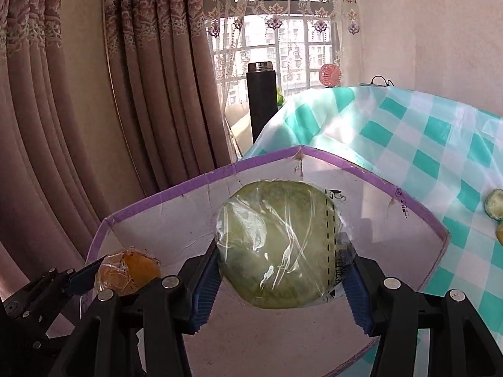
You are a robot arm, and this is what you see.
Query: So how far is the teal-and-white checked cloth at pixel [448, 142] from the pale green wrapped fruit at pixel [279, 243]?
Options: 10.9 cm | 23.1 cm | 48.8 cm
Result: 48.8 cm
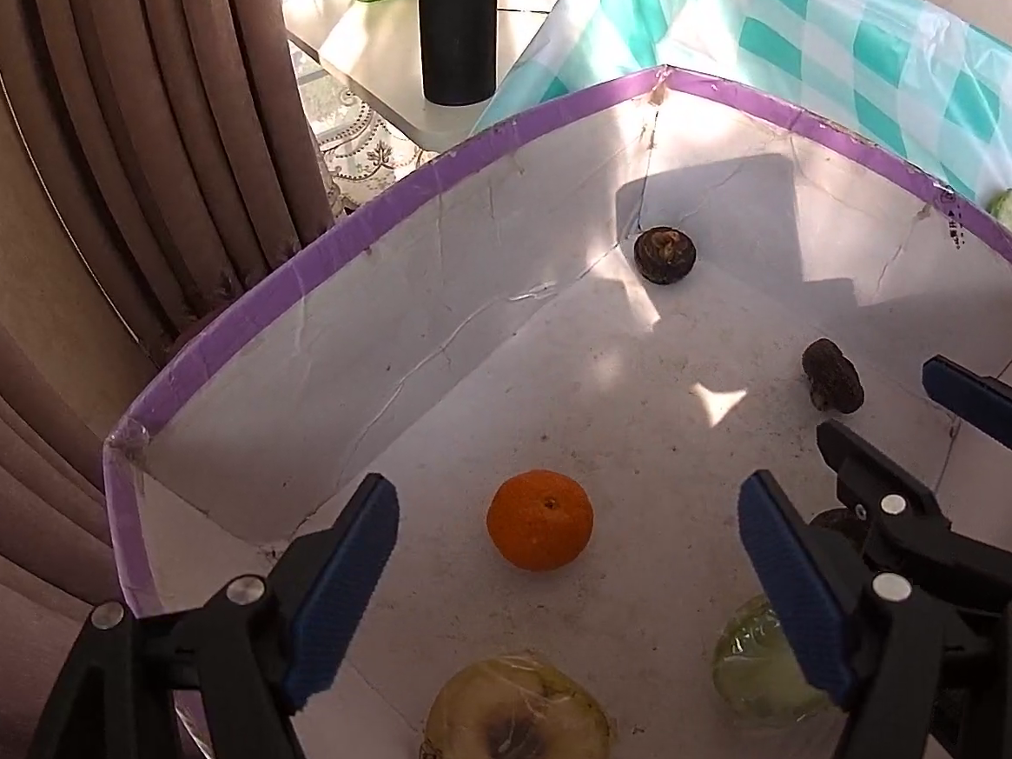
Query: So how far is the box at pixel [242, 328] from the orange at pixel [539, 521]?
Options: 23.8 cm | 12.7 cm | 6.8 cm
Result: 12.7 cm
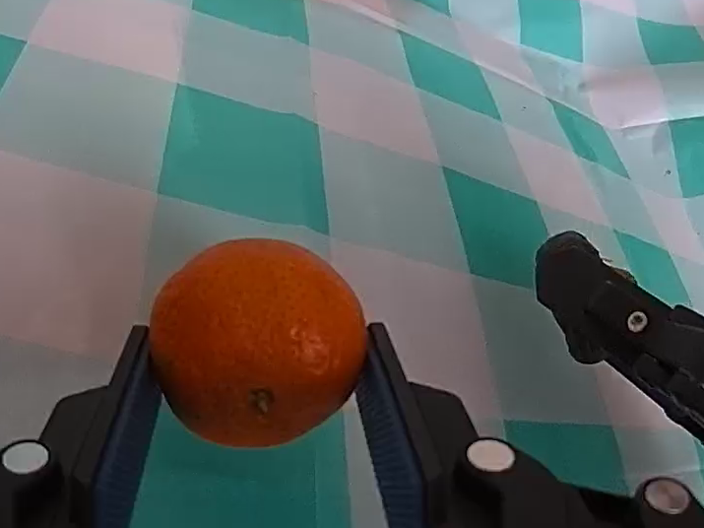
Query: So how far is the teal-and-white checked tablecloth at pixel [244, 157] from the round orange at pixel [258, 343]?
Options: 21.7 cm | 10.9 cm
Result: 10.9 cm
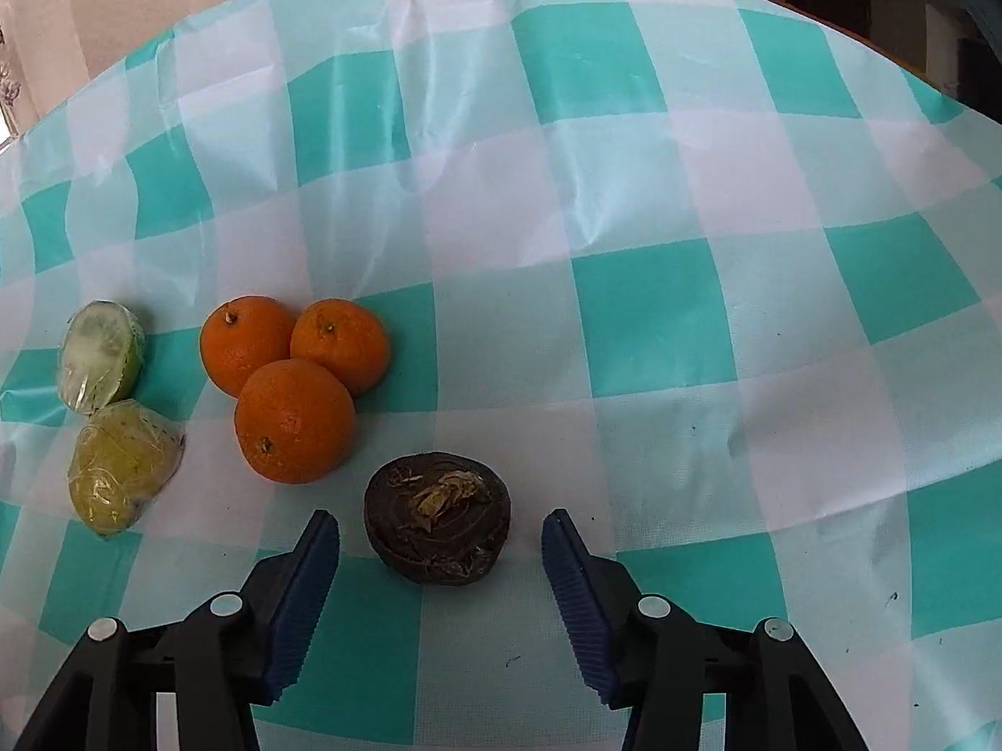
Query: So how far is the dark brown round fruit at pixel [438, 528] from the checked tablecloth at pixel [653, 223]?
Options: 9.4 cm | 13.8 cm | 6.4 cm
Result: 13.8 cm
